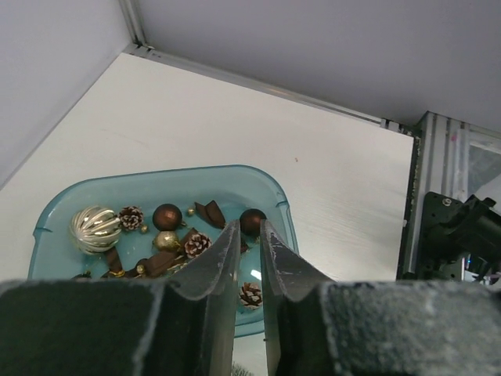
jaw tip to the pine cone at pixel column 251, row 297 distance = 32.3 cm.
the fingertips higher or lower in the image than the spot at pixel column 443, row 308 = Higher.
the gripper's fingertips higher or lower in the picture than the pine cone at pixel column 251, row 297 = Higher.
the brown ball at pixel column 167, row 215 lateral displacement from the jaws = Left 13.4 cm.
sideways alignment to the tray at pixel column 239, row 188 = Left 2.1 cm.
